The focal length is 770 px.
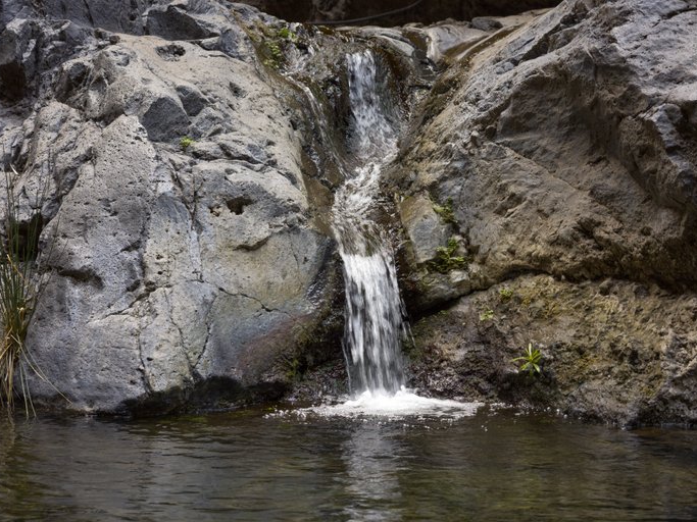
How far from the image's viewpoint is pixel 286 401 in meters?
6.15

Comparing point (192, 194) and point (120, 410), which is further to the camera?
point (192, 194)

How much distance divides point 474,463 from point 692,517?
1210 mm

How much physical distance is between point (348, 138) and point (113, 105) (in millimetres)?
2884

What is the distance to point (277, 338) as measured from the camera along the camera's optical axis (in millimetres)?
6294

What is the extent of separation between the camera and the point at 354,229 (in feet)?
23.6

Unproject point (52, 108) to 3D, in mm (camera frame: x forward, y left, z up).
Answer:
(7846, 3012, 1553)

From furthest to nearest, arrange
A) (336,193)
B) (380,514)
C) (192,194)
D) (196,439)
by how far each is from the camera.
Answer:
(336,193) → (192,194) → (196,439) → (380,514)

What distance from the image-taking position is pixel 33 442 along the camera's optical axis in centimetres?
462

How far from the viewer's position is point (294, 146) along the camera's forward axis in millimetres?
7896

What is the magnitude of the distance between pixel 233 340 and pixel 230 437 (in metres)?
1.42

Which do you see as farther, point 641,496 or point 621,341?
point 621,341

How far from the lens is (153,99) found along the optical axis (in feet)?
23.5

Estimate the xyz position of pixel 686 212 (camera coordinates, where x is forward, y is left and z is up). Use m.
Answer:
(5.35, -2.35, 0.34)

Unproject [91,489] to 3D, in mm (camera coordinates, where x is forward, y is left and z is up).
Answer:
(3526, 1176, -1048)

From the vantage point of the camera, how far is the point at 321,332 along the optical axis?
647cm

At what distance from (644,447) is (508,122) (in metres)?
3.48

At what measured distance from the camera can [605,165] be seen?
626 centimetres

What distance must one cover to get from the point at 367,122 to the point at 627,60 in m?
4.06

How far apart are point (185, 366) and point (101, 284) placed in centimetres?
100

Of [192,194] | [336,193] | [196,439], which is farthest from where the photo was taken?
[336,193]

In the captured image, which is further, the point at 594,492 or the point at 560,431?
the point at 560,431

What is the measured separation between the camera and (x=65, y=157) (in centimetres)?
707
